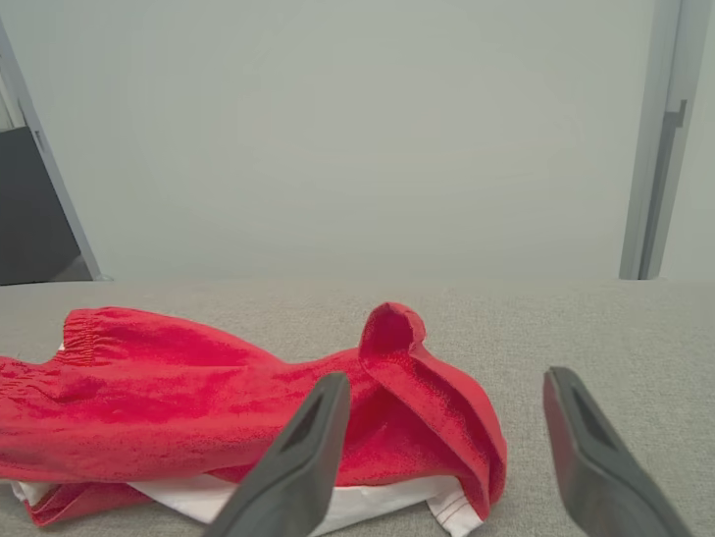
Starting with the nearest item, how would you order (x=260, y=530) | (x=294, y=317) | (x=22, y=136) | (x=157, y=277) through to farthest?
(x=260, y=530), (x=294, y=317), (x=157, y=277), (x=22, y=136)

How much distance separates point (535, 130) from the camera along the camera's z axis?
2.323 feet

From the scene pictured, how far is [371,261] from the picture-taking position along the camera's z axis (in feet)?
2.83

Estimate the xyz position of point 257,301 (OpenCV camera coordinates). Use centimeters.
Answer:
(-9.5, 3.3, 48.5)

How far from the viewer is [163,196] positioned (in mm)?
930

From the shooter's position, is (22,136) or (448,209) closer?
(448,209)

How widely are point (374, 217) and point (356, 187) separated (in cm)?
5.5

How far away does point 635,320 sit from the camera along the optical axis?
37.1 centimetres

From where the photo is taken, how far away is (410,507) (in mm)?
228

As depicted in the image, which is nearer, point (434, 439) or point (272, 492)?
point (272, 492)

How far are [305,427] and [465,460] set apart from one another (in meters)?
0.13

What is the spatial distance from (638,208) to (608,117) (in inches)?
5.69

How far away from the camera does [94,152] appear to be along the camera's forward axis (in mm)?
933

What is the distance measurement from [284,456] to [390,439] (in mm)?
151

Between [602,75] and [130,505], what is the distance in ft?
2.36

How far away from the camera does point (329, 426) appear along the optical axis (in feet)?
0.29

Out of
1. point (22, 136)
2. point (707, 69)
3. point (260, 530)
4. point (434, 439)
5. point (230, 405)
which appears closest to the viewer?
point (260, 530)

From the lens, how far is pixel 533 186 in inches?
28.95

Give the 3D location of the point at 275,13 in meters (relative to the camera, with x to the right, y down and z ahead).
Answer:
(-0.110, -0.353, 0.758)

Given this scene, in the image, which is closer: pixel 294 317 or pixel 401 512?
pixel 401 512

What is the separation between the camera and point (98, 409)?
276mm

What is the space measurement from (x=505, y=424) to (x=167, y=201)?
2.640 ft

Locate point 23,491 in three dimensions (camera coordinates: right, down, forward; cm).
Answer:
(-17.2, 11.5, 26.1)
